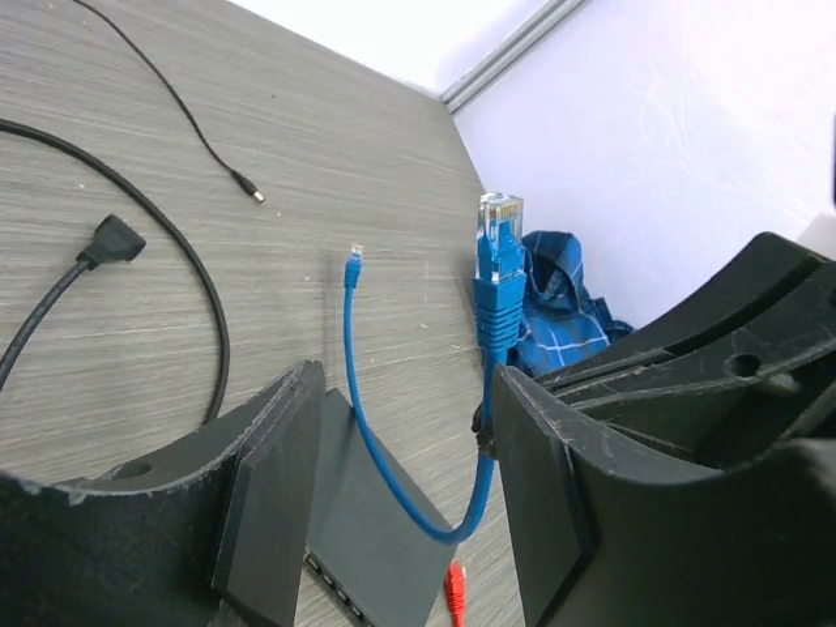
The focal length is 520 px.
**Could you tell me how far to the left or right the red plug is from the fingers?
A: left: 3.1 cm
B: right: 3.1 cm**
B

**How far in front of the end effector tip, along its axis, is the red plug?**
1.3 cm

